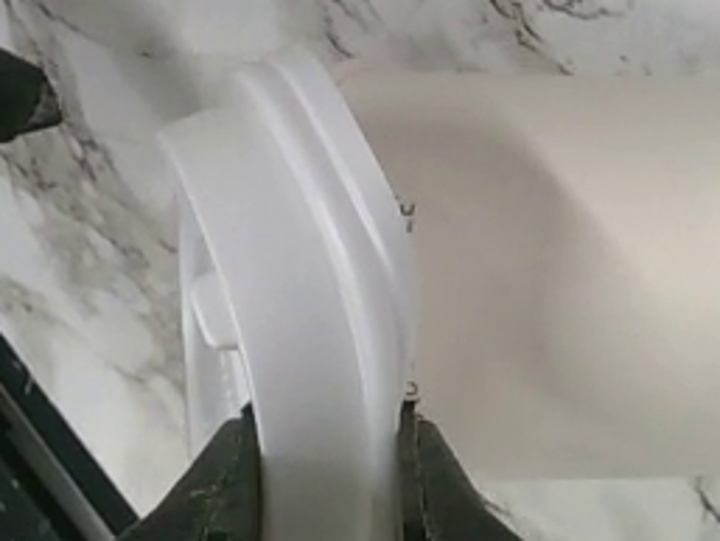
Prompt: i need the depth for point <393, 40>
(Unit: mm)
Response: 265

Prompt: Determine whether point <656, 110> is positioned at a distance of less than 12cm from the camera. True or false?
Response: false

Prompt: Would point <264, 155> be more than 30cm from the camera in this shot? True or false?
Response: false

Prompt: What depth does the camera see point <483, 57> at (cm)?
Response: 25.4

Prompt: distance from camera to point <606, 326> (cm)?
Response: 16.8

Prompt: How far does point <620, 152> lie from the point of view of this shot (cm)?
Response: 17.1

